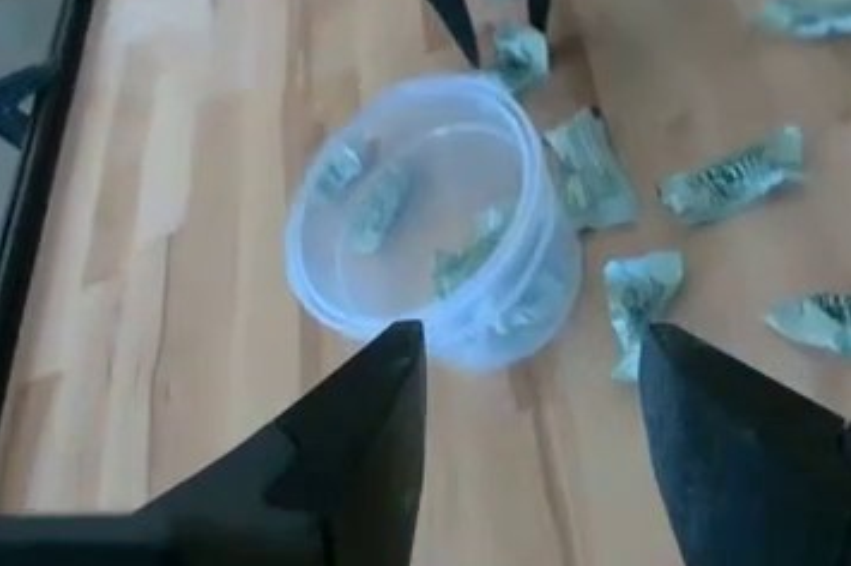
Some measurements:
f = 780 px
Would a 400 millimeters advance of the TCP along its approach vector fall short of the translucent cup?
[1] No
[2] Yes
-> 1
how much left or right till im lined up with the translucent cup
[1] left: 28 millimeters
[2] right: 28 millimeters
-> 1
